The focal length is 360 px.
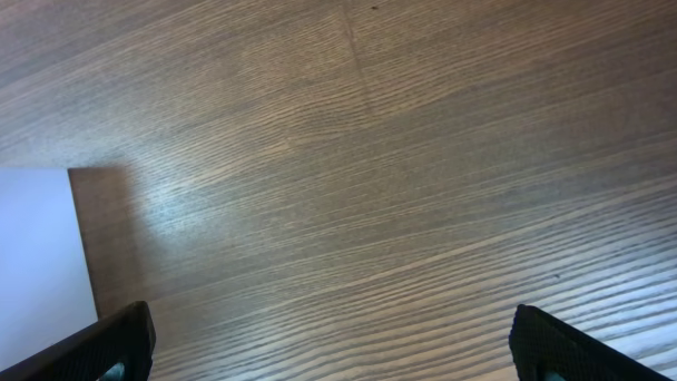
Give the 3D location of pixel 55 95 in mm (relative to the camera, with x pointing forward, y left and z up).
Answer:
(325, 260, 87)

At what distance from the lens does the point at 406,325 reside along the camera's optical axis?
0.994 ft

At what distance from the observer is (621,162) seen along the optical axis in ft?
0.924

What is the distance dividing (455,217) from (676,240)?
0.551 ft

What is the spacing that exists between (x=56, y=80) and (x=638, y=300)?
1.742ft

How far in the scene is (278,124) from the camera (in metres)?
0.306

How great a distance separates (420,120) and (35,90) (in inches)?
13.78

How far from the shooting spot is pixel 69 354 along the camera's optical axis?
0.215ft

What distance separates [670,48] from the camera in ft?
0.903

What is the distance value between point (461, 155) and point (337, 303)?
0.526ft

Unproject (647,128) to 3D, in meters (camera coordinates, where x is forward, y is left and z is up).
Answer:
(0.279, -0.239, 0.048)

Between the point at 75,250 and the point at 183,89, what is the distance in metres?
0.166

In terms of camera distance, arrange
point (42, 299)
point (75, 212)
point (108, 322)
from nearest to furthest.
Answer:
point (108, 322)
point (42, 299)
point (75, 212)

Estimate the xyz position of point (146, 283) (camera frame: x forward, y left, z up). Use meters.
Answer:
(0.323, 0.174, -0.084)

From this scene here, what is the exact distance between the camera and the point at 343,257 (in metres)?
0.306

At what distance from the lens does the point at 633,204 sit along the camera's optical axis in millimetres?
282

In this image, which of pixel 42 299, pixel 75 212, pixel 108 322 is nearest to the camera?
pixel 108 322

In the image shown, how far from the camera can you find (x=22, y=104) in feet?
1.078

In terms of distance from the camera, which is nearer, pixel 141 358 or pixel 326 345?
pixel 141 358

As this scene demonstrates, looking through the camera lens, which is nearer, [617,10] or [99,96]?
[617,10]

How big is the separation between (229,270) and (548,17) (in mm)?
334

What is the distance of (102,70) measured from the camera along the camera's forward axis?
1.049 ft

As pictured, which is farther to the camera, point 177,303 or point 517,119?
point 177,303
